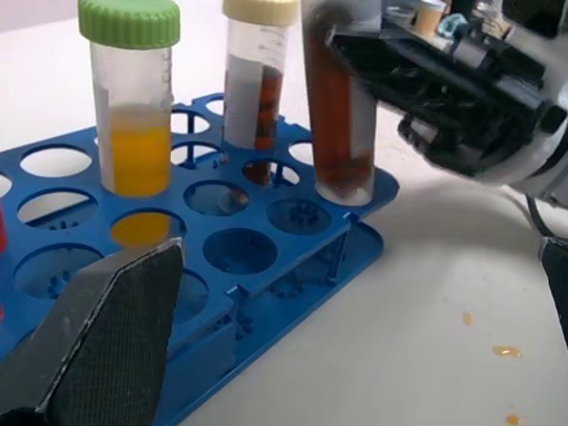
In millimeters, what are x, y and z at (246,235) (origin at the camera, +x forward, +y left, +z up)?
(208, 15, -9)

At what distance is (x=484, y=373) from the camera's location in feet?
0.70

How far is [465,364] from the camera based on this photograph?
0.22 meters

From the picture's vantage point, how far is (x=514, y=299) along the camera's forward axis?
0.833 feet

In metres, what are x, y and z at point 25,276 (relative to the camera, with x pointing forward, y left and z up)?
(0.189, 0.093, -0.023)

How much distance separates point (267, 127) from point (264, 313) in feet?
0.32

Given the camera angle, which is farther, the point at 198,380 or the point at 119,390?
the point at 198,380

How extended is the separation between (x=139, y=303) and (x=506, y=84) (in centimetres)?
18.6

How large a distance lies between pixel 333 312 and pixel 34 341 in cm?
17.9

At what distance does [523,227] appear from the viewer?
311mm

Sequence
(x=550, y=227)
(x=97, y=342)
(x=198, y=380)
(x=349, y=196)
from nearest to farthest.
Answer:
(x=97, y=342), (x=198, y=380), (x=349, y=196), (x=550, y=227)

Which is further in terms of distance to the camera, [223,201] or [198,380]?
[223,201]

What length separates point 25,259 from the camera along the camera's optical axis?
0.596ft

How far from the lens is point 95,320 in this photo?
6.9cm

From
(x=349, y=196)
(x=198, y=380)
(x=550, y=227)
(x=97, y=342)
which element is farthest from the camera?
(x=550, y=227)

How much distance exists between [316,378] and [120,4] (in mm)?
157

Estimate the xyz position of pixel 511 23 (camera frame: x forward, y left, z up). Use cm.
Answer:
(22.5, -10.4, 8.7)

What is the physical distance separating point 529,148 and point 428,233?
8.4 cm

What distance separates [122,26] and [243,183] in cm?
8.6

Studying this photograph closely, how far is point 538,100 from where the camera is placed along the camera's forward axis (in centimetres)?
20.7

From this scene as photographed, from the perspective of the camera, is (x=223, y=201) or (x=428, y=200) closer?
(x=223, y=201)

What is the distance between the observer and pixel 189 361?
175mm

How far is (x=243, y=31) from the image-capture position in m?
0.23
